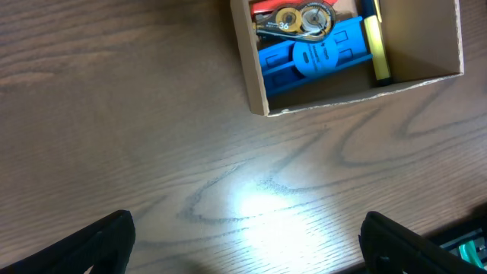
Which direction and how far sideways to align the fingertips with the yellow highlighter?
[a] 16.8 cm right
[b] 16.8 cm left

a

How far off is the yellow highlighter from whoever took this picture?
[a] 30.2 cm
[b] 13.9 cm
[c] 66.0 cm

a

